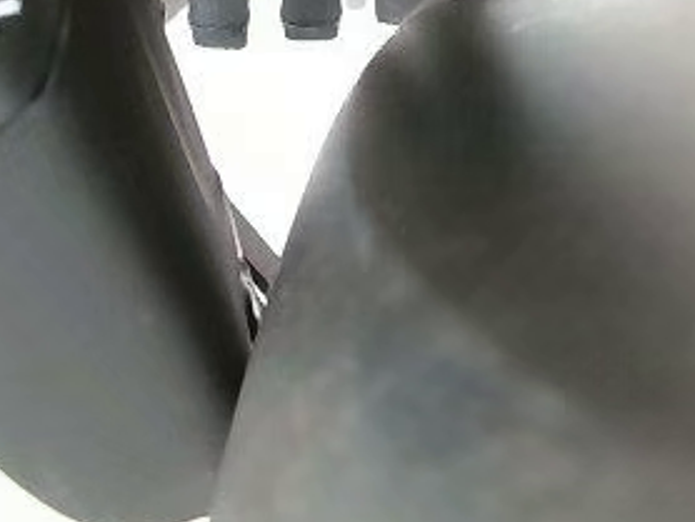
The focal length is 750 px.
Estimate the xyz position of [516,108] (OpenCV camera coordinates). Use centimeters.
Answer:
(2.1, -1.9, 9.6)

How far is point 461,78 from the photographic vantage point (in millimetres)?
102

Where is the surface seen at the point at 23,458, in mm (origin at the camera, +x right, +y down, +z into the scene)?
(-32, 19, 73)

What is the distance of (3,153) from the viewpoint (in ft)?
0.160

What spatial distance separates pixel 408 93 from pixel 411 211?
2.3cm

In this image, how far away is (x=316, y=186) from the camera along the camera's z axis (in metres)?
0.098

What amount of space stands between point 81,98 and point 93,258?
14 mm

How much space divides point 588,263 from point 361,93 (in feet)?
0.146

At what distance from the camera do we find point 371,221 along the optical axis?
0.087 meters

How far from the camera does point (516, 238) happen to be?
84mm

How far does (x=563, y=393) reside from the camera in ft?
0.232

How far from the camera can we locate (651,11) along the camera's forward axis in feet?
0.373

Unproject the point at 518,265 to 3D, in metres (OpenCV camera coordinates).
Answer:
(0.017, 0.000, 0.081)

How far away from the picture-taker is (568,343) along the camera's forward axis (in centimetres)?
7.4

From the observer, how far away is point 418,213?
8.6 cm

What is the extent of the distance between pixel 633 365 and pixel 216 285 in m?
0.038
